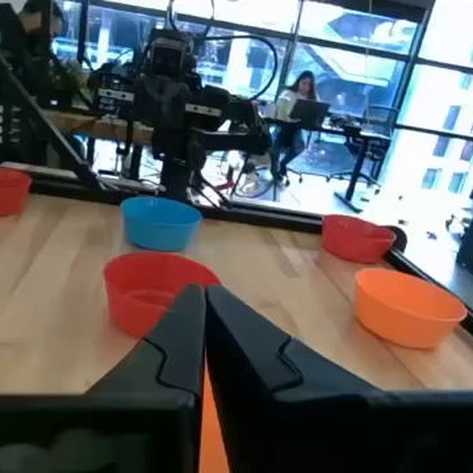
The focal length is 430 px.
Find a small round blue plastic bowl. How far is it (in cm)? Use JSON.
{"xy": [158, 229], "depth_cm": 58.3}
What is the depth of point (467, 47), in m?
3.901
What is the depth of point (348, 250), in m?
0.688
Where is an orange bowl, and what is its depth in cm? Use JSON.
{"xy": [413, 326], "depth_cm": 44.8}
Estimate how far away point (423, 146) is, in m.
4.108
